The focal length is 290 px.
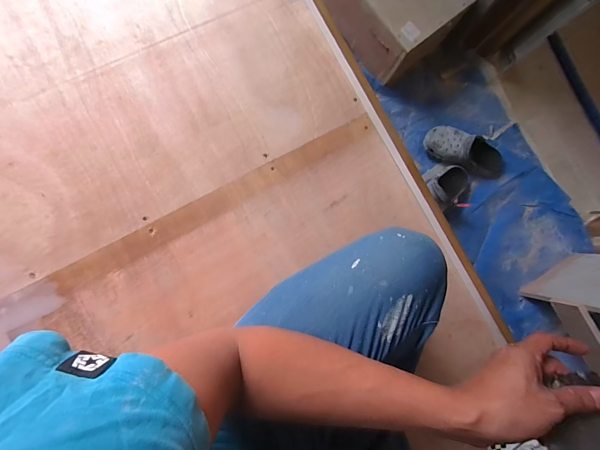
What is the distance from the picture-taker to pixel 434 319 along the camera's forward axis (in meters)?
0.34

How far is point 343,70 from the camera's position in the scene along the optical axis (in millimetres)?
598

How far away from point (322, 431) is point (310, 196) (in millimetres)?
376

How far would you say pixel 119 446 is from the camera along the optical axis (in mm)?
145

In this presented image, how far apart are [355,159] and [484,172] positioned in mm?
660

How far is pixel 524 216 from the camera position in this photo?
1.01 m

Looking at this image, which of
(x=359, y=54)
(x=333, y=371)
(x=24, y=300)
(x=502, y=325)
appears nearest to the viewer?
(x=333, y=371)

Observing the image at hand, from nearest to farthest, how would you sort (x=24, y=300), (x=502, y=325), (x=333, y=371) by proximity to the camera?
(x=333, y=371)
(x=24, y=300)
(x=502, y=325)

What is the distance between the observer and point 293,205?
570 mm

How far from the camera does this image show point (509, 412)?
0.26m

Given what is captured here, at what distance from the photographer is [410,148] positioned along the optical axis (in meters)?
1.01

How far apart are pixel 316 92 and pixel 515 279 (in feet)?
3.03

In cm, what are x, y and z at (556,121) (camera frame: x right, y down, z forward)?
(90.6, -36.7, 104.3)

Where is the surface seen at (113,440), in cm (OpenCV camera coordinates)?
(-9.2, 10.6, 14.5)

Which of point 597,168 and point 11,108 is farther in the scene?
point 597,168

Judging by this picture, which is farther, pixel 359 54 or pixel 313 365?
pixel 359 54

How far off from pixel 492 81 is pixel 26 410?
129.8 cm

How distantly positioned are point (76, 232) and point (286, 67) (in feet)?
1.63

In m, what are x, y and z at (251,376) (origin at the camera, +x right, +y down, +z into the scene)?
(-0.046, 0.143, 0.279)

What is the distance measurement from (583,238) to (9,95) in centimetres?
152.2

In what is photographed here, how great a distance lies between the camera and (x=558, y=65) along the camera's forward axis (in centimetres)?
104.7

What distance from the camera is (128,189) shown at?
53.9cm

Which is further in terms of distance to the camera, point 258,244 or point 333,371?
point 258,244
